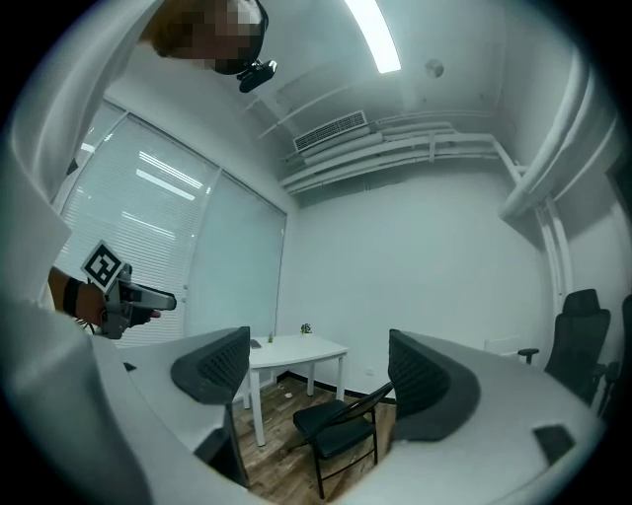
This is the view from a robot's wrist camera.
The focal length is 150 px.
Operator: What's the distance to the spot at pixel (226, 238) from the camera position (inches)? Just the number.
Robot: 55.4
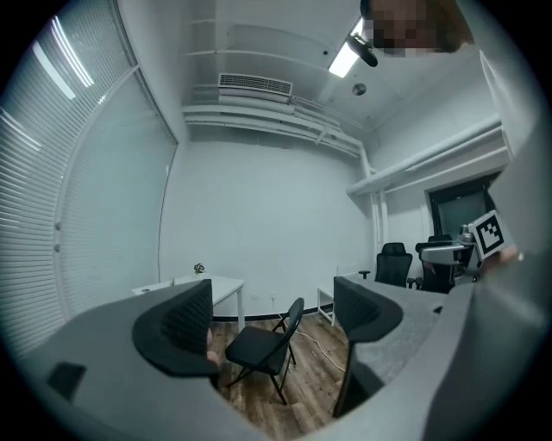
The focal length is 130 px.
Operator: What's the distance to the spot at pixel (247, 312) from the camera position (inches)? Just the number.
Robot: 61.1
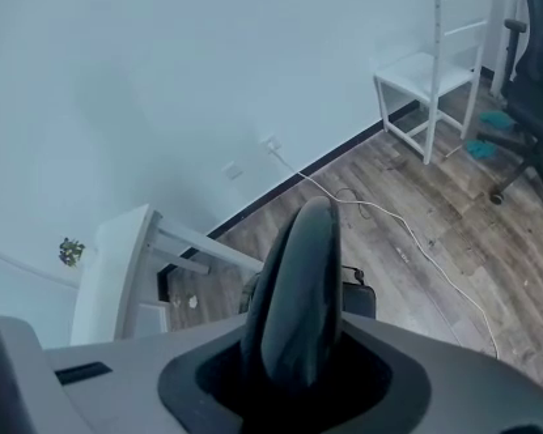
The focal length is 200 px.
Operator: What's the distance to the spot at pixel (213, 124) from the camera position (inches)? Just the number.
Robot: 34.7
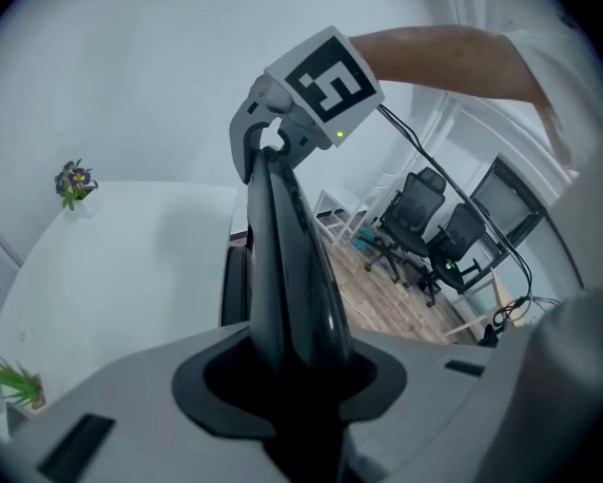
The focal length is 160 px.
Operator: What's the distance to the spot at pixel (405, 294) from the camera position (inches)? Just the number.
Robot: 61.6
